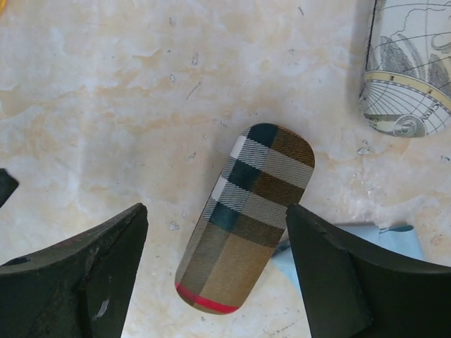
range to the plaid case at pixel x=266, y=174 from gripper tips = 5 cm
the light blue cloth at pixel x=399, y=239 left/right from fingers = right 14 cm
